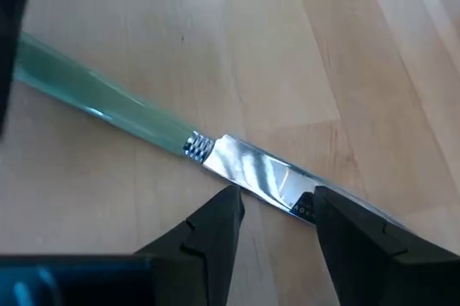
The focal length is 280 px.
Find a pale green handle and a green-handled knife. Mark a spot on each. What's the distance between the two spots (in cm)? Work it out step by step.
Pale green handle: pixel (46, 69), depth ≈ 10.2 cm
Green-handled knife: pixel (277, 181), depth ≈ 10.6 cm
Offset in the image plane ≈ 9.6 cm
Depth offset = 10.6 − 10.2 = 0.4 cm
Total distance = √(offset in the image plane² + depth offset²) = √(9.6² + 0.4²) = 9.6 cm
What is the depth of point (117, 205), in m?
0.098
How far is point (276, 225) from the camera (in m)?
0.103
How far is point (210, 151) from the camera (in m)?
0.105
